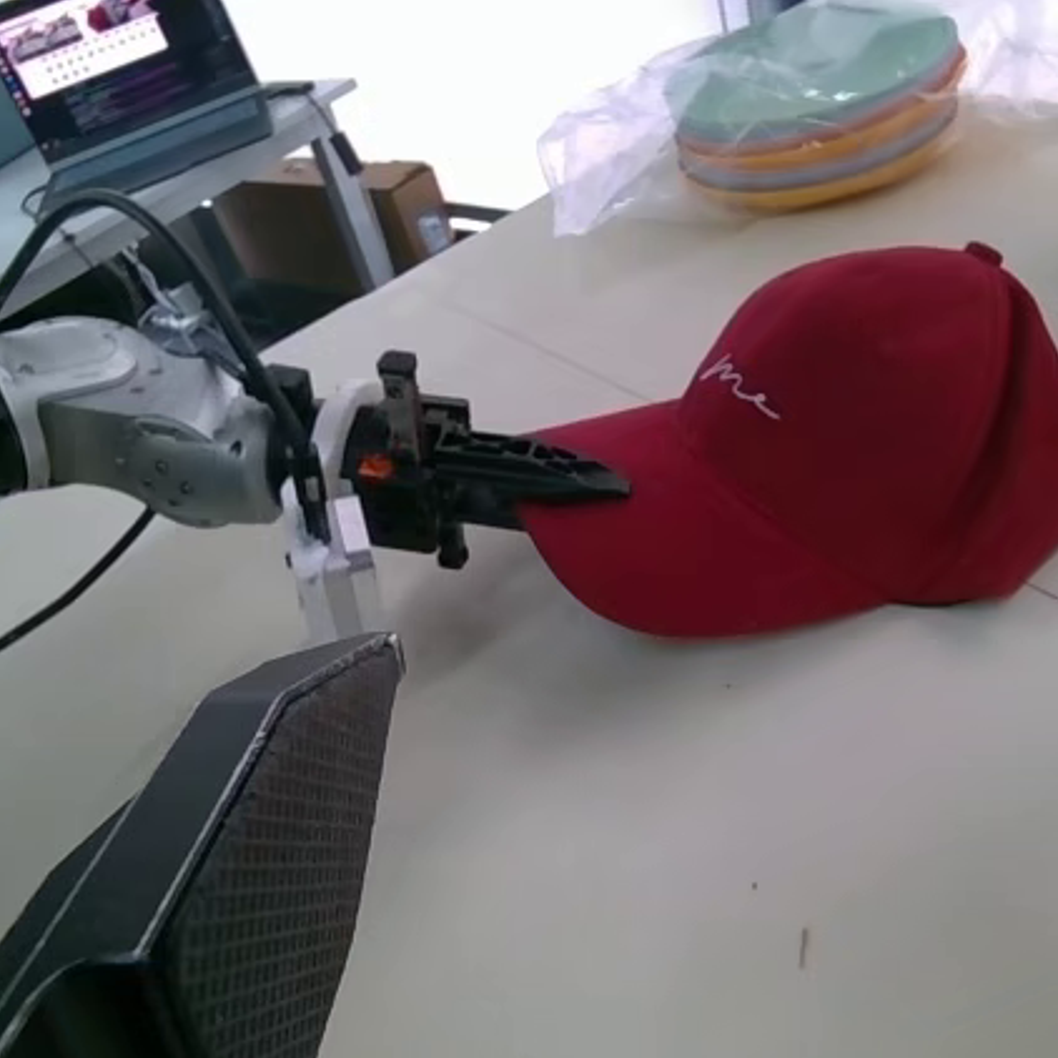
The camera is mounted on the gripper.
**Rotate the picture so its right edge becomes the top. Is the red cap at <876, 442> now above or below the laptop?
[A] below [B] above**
[B] above

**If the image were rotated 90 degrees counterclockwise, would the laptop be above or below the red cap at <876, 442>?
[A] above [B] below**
[B] below

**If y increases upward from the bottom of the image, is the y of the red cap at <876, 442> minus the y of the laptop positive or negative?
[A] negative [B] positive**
[A] negative

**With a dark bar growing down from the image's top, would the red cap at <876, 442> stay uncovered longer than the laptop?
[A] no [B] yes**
[B] yes

